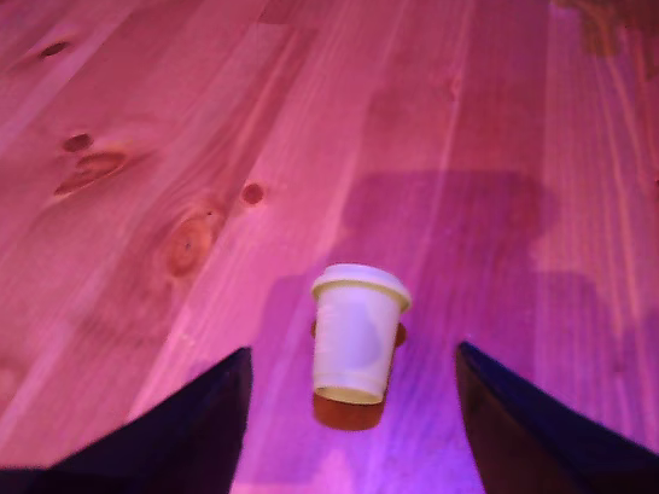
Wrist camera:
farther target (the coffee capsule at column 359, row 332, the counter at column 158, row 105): The counter.
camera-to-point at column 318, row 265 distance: 23.8 cm.
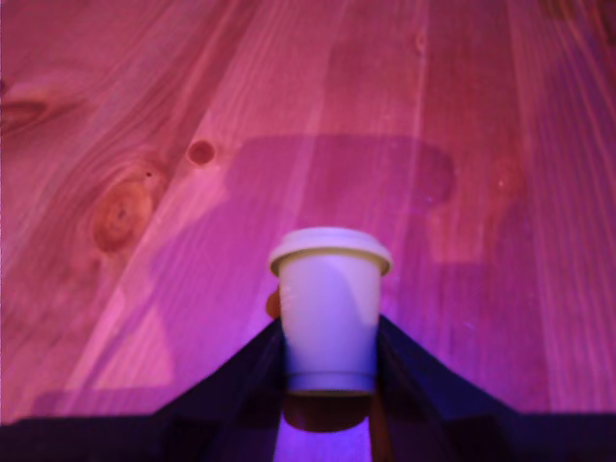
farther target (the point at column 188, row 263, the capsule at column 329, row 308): The point at column 188, row 263.
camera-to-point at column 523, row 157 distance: 18.5 cm.
